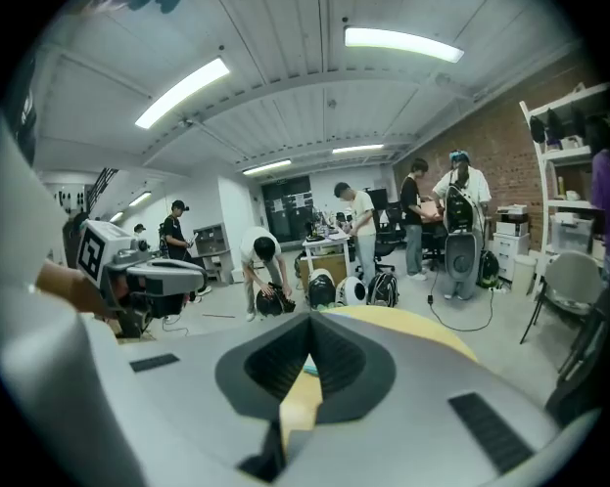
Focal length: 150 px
the spot at (x=292, y=302) distance from lens (m) = 1.6
the yellow tabletop at (x=420, y=331) → the spot at (x=186, y=174) length (m) = 4.7
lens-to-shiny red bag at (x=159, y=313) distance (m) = Can't see any shiny red bag.
